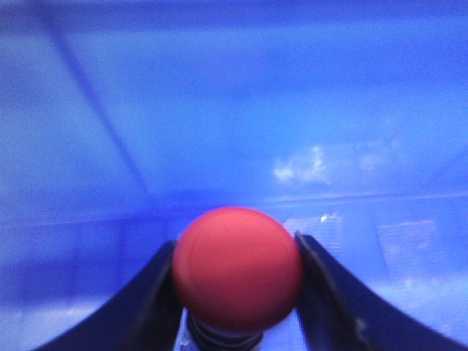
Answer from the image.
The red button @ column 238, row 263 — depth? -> 9.3cm.
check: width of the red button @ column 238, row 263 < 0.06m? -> Yes.
